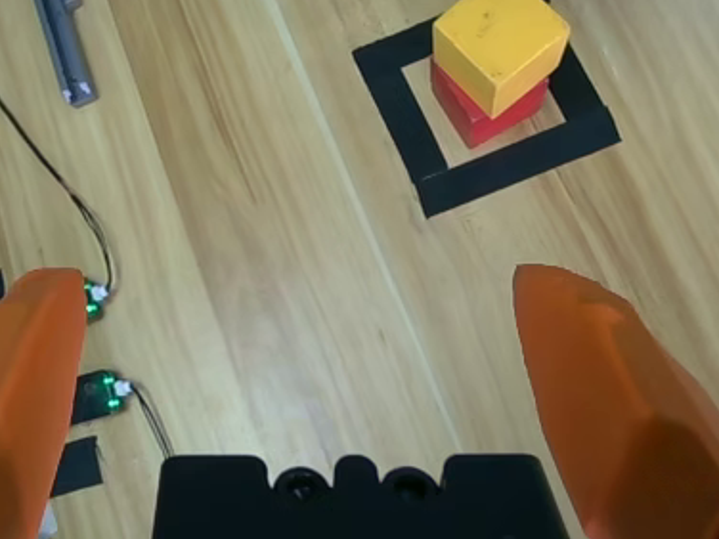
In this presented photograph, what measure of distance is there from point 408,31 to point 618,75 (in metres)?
0.11

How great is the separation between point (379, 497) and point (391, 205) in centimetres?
31.3

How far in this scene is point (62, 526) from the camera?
0.37m

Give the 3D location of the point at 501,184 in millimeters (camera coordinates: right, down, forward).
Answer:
(70, -43, 386)

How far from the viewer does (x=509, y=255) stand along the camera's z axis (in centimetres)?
37.9

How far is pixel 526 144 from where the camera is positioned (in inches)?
15.28

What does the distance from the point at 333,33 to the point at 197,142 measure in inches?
3.76

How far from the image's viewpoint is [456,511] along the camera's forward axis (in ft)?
0.26

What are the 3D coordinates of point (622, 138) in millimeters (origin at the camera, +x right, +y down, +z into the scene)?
(128, -65, 384)

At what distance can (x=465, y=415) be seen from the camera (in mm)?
367

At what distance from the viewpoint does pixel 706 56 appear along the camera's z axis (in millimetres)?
387

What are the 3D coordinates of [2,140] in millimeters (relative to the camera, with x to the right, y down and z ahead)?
(-209, -76, 416)

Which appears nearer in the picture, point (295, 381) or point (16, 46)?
point (295, 381)

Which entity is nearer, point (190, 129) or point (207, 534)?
point (207, 534)

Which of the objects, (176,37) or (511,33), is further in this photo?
(176,37)

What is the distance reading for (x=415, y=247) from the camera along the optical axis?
1.259 ft

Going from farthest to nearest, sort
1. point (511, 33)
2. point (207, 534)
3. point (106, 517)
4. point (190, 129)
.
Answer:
point (190, 129)
point (106, 517)
point (511, 33)
point (207, 534)

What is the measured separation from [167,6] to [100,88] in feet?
0.20

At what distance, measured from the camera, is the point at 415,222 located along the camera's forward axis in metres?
0.39

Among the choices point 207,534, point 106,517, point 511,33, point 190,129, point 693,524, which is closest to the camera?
point 207,534

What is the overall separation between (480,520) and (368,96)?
342 millimetres

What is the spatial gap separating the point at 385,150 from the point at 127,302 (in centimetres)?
15.9

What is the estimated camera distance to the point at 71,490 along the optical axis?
0.38m
